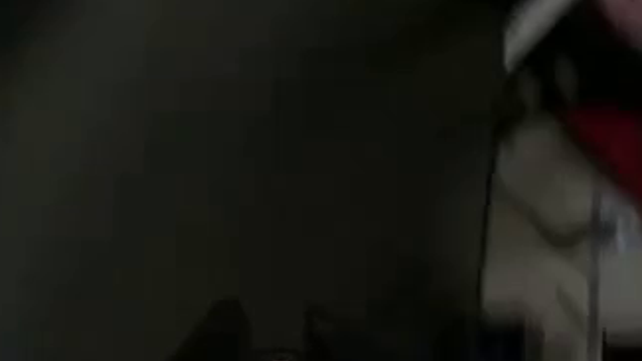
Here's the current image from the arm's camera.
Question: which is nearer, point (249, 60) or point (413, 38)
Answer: point (249, 60)

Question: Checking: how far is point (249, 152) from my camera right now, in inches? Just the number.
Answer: 16.5

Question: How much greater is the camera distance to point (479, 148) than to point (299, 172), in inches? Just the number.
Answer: 7.0

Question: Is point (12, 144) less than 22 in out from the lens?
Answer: yes

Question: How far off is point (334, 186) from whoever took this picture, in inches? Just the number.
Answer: 18.4

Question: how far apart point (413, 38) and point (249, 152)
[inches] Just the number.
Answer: 9.7

